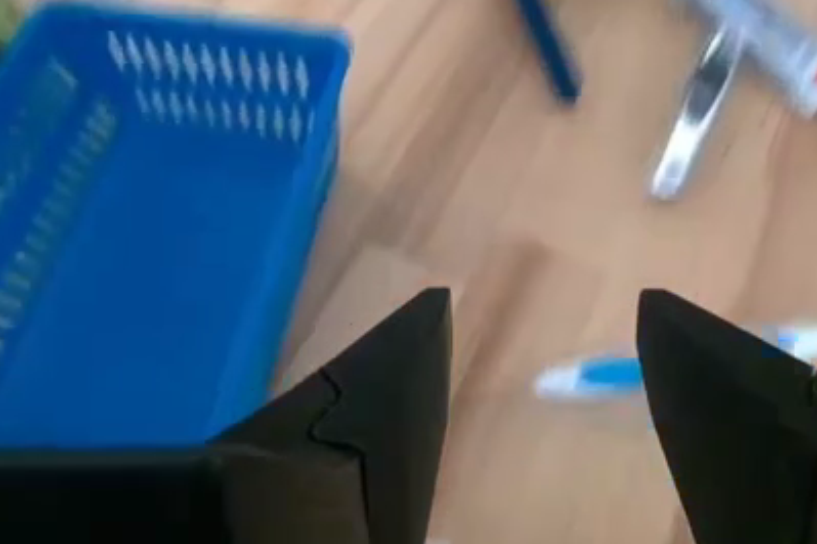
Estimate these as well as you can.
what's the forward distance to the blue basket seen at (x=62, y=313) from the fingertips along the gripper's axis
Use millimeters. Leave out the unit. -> 107
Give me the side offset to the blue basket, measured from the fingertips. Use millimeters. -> left by 160
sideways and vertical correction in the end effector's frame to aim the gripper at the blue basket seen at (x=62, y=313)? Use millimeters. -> left by 160 and down by 58
